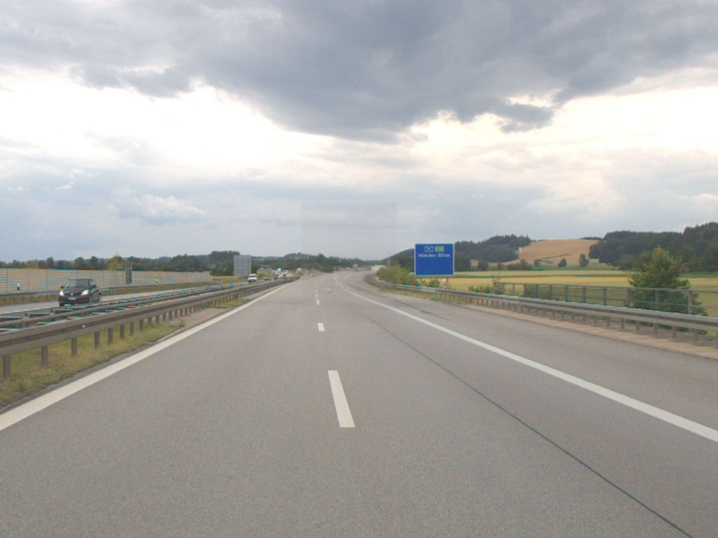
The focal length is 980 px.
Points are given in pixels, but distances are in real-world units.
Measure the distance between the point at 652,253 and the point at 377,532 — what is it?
138ft

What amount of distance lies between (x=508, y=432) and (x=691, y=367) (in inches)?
359

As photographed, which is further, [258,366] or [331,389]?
[258,366]

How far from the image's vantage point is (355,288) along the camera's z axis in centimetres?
4895

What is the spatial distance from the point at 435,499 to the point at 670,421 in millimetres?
5064

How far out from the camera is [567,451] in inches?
352

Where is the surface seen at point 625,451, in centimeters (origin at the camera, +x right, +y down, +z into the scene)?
(241, 157, 902)

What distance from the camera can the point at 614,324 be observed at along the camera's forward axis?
31146mm

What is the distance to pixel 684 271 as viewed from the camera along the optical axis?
1700 inches

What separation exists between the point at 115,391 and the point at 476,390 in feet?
16.3

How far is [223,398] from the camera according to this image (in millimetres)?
12212

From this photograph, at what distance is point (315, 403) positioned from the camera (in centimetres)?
1192

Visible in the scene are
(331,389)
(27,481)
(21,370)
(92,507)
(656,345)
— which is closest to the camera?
(92,507)

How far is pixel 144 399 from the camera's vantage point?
1206 centimetres

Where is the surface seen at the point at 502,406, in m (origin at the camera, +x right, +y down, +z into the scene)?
(1.73, 1.59, 11.99)

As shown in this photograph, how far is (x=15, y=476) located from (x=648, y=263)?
42042mm

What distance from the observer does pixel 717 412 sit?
468 inches

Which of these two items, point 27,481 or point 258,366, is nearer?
point 27,481

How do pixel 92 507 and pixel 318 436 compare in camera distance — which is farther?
pixel 318 436

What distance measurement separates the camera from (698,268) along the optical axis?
43.5 m

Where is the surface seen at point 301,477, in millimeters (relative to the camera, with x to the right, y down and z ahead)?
(-445, 1535, 7570)

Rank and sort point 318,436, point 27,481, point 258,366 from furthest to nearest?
1. point 258,366
2. point 318,436
3. point 27,481

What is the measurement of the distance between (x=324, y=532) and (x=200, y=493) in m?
1.31
